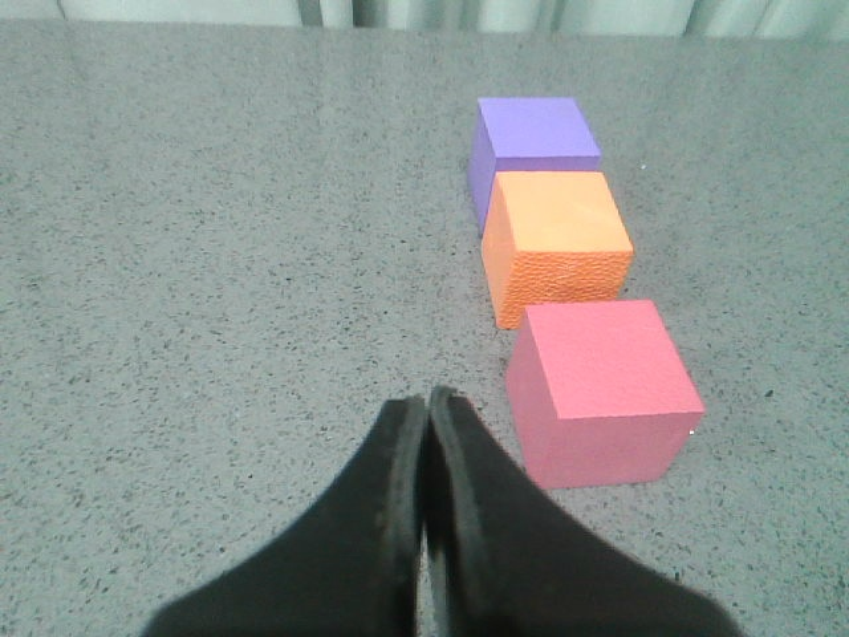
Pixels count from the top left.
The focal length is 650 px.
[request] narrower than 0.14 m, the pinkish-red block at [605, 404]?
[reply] Yes.
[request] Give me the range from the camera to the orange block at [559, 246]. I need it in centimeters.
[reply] 31.5 cm.
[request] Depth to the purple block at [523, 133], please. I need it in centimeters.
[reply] 38.1 cm.
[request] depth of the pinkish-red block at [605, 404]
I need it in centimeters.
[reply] 25.2 cm.
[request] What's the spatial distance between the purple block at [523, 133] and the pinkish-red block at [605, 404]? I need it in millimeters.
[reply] 187 mm.
